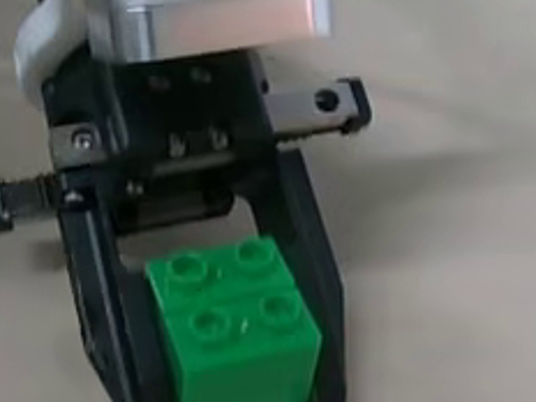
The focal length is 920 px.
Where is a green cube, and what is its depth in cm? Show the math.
Location: (243, 343)
Edge pixels: (172, 362), (317, 330)
Size in pixels = √((317 - 172)² + (362 - 330)²) = 148 px
Real size ≈ 3.0 cm
Distance = focal length × real size / size in pixels = 920 × 3.0 / 148 = 18.6 cm
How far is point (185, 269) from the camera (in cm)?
19.5
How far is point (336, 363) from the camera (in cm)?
20.4
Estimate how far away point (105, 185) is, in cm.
20.9
